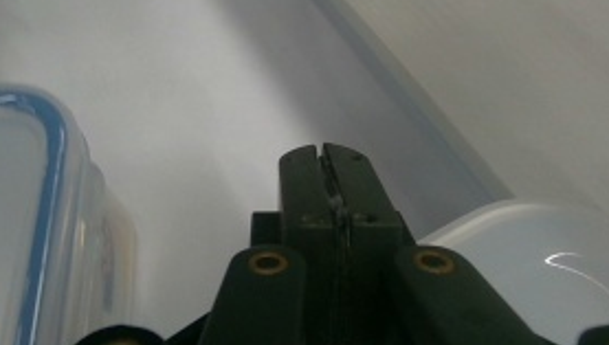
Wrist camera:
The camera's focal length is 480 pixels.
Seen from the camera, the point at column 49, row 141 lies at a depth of 4.2 inches.
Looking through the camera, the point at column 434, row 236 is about 6.4 inches away.
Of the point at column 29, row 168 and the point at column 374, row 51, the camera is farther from the point at column 374, row 51.
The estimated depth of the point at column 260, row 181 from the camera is 7.0 inches.
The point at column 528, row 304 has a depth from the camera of 5.9 inches.
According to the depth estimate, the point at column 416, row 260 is 2.9 inches from the camera.
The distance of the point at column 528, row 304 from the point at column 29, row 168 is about 5.7 inches.
